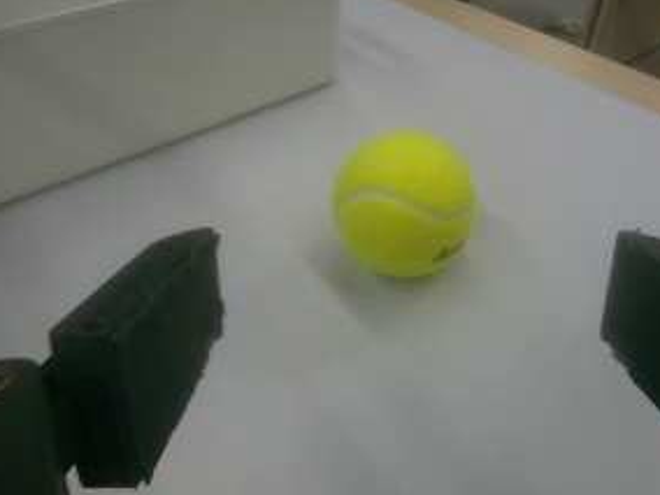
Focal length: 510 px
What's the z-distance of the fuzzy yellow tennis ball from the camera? About 20.9 cm
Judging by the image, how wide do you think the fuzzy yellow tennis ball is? About 6.3 cm
